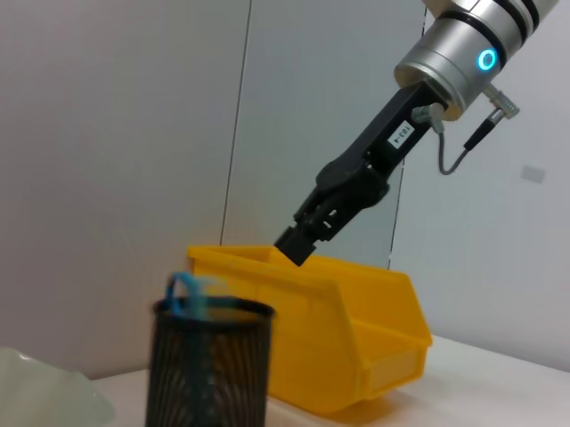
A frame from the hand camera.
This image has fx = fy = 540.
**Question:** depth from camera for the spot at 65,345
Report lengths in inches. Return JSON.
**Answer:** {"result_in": 18.0}

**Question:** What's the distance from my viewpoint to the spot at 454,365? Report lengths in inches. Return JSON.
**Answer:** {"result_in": 26.6}

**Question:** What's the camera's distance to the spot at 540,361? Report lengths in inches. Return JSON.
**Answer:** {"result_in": 29.4}

